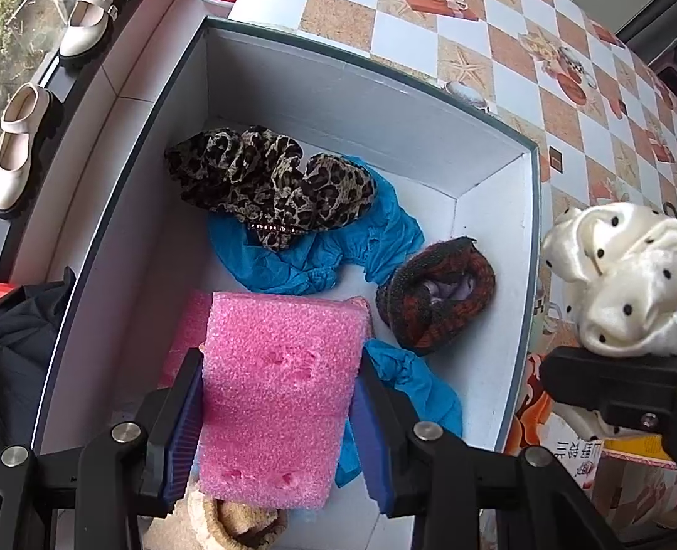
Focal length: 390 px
What is the distance between the camera and the checkered cloth near x=473, y=16? Report lengths in cm. (Use "NOT_FOUND" if it's out of view.) 34.6 centimetres
Pixel x=120, y=22: how much farther than the pink foam block near x=281, y=398? Report lengths in cm. (Use "NOT_FOUND" if it's out of view.) 52.2 centimetres
For this image, is the leopard-print scrunchie near x=273, y=179 less than 40 centimetres away from the camera? (Use "NOT_FOUND" if it's out of view.) Yep
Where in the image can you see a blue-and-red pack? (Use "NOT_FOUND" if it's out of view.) NOT_FOUND
